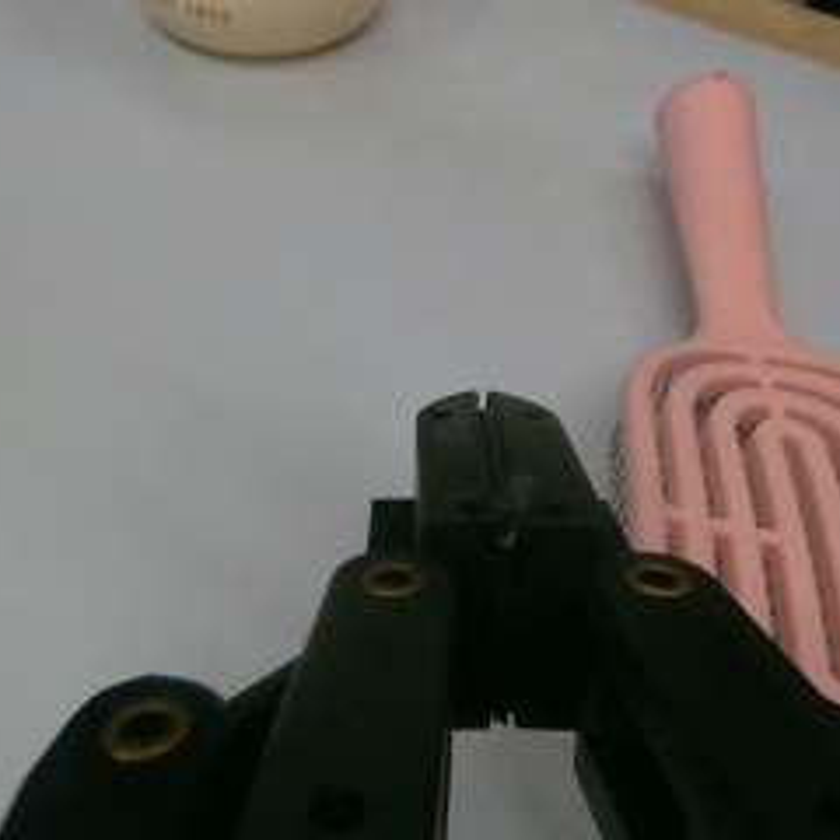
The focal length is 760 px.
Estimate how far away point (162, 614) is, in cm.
16.3
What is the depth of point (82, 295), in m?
0.22
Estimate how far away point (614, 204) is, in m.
0.26
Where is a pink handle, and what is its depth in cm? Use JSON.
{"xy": [708, 113], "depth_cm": 22.7}
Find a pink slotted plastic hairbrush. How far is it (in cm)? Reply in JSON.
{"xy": [806, 477], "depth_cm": 15.6}
